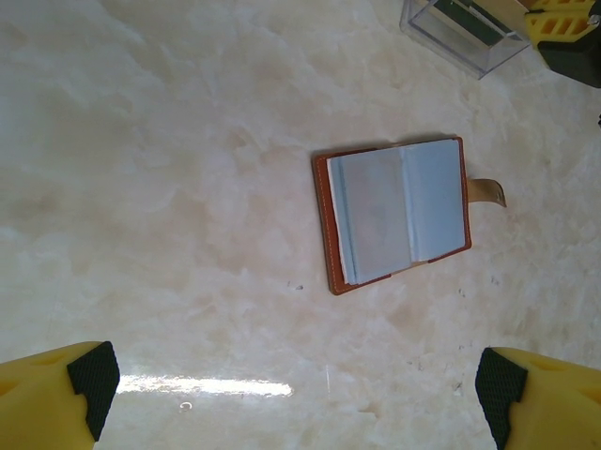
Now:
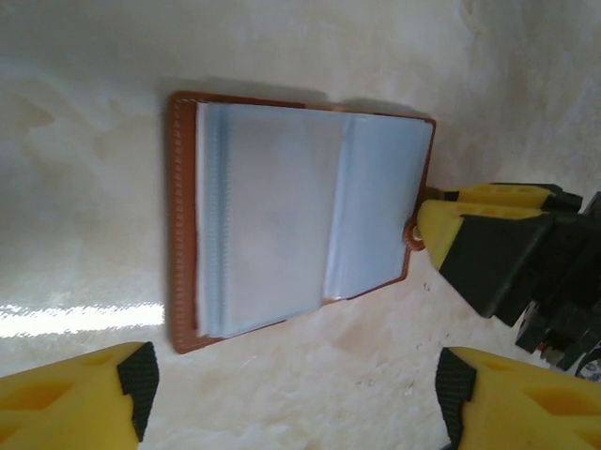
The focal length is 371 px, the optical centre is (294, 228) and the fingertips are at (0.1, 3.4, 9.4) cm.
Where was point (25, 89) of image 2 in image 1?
[237, 130]
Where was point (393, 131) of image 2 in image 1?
[432, 150]
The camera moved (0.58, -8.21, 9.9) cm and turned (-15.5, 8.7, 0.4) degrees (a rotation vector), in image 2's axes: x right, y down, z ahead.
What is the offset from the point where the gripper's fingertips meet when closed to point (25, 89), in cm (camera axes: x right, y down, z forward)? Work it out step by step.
Same point in image 1: (237, 130)
Lens distortion: small
Corrected for the turn = (237, 130) rotated by (15.5, -8.7, -0.4) degrees = (165, 5)
Shift in x = 165 − 25 = 140 px
Pixels from centre = 165 − 294 = -129 px
Depth = (focal length × move right − pixels from centre × move ahead) / shift = (371 × 0.58 − (-129) × 9.9) / 140 = (215.18 − (-1277.1)) / 140 = 1492.28 / 140 = 10.7 cm
Right of the camera ≈ -7.9 cm
Down from the camera ≈ -4.1 cm
Offset = (right, down, depth) − fingertips = (-7.9, -4.1, 10.7) − (0.1, 3.4, 9.4) = (-8.0, -7.5, 1.3) cm
If I closed now, would that point be between the fingertips? no
